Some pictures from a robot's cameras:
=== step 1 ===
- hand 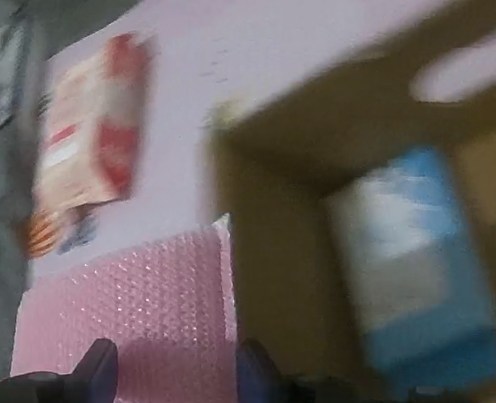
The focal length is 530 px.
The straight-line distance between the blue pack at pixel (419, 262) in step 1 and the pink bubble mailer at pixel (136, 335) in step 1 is eighteen centimetres.
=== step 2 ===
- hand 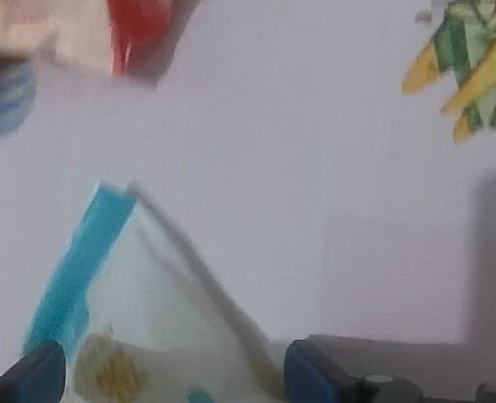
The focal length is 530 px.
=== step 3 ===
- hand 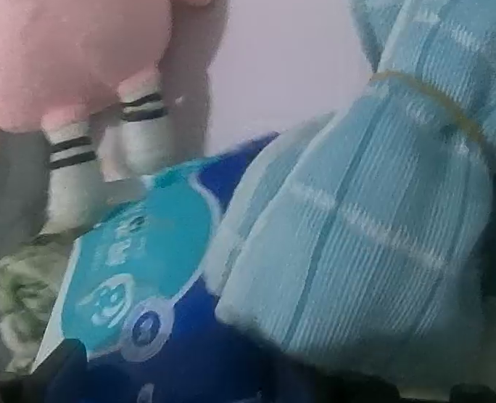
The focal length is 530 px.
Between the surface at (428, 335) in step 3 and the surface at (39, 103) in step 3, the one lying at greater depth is the surface at (39, 103) in step 3.
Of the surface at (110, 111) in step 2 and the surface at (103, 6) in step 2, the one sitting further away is the surface at (110, 111) in step 2.
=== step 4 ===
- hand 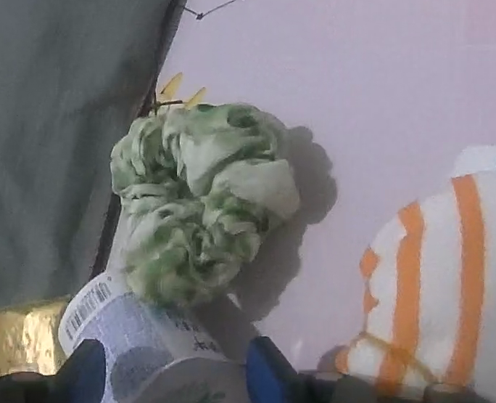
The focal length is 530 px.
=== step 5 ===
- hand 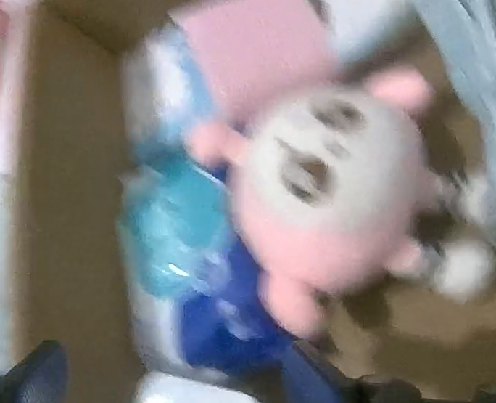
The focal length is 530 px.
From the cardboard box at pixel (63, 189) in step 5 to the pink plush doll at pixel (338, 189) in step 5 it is fifteen centimetres.
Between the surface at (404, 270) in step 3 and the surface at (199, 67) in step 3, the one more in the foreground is the surface at (404, 270) in step 3.
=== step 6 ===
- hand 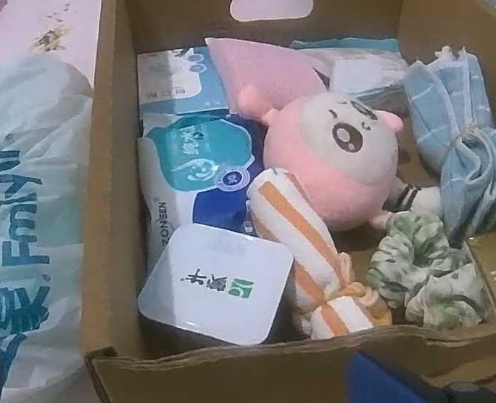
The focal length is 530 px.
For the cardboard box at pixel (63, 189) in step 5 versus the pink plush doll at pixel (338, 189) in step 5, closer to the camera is the pink plush doll.
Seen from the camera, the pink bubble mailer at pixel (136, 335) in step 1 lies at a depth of fourteen centimetres.
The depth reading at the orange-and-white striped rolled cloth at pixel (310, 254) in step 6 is twenty-six centimetres.
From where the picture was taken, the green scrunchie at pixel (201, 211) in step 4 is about nineteen centimetres away.
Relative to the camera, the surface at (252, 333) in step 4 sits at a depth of twenty centimetres.
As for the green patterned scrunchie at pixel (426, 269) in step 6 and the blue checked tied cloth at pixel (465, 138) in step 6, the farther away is the blue checked tied cloth.
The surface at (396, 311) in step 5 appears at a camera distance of twenty-six centimetres.
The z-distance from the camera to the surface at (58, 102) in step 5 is thirty-one centimetres.
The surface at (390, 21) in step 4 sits twenty-one centimetres from the camera.
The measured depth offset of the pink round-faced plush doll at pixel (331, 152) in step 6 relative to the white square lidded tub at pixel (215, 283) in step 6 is six centimetres.
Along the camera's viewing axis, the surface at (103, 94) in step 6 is twenty-seven centimetres out.
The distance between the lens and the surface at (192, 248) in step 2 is seventeen centimetres.
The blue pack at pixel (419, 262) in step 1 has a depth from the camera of twenty-eight centimetres.
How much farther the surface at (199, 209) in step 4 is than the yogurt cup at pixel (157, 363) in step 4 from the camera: five centimetres.
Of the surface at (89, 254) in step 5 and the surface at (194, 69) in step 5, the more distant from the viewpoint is the surface at (194, 69) in step 5.
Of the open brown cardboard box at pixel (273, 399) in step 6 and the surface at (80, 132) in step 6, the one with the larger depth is the surface at (80, 132) in step 6.
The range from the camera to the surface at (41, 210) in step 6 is twenty-five centimetres.
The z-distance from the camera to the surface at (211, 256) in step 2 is seventeen centimetres.
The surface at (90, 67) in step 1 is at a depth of fifty-five centimetres.
